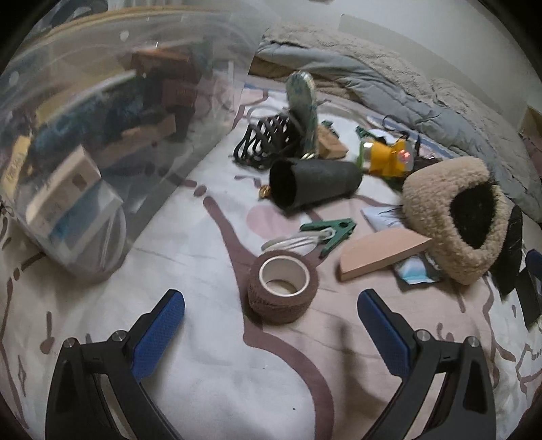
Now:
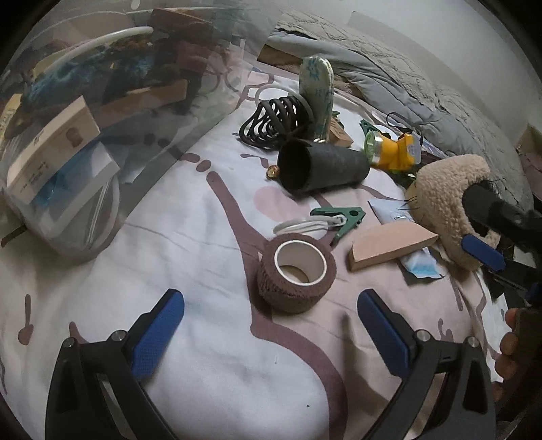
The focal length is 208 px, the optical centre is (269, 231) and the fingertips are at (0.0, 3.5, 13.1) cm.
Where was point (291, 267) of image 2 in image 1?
[279, 280]
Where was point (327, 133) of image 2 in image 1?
[316, 147]
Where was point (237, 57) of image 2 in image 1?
[228, 78]
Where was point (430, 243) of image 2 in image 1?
[424, 248]
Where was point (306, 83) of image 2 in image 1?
[293, 100]
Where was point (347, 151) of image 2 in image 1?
[335, 164]
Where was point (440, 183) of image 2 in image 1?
[424, 190]
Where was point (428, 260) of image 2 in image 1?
[424, 264]
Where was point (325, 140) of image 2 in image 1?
[315, 154]
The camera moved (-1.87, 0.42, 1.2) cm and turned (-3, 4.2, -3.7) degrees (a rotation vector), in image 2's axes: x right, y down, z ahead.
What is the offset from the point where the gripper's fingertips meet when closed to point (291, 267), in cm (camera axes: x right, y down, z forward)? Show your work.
Match in image 1: (279, 280)
Lens distortion: small
With the camera's turn undone = (279, 280) rotated by (3, -4.2, 3.7) degrees = (261, 269)
Disparity in x = 261 - 291 = -30 px
Pixels from centre = 261 - 269 = -8 px
Depth = (focal length * move right - pixels from centre * move ahead) / disparity = (208 * (-1.87) - (-8) * 1.2) / (-30) = (-388.96 - (-9.6)) / (-30) = -379.36 / (-30) = 12.6 cm
Right of the camera = (x - centre x) * depth / focal length = (291 - 269) * 12.6 / 208 = 1.3 cm
Down from the camera = (y - centre y) * depth / focal length = (267 - 231) * 12.6 / 208 = 2.2 cm
Offset = (right, down, depth) - fingertips = (1.3, 2.2, 12.6) - (0.0, 3.5, 13.1) = (1.3, -1.3, -0.5) cm
Between the fingers? maybe
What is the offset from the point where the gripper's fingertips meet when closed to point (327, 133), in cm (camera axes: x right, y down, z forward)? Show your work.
Match in image 1: (316, 147)
Lens distortion: too large to triangulate
Depth by eye ~ 19.3 cm
Right of the camera ~ 6.1 cm
Down from the camera ~ -10.2 cm
Offset = (right, down, depth) - fingertips = (6.1, -10.2, 19.3) - (0.0, 3.5, 13.1) = (6.1, -13.7, 6.2) cm
Between the fingers? no
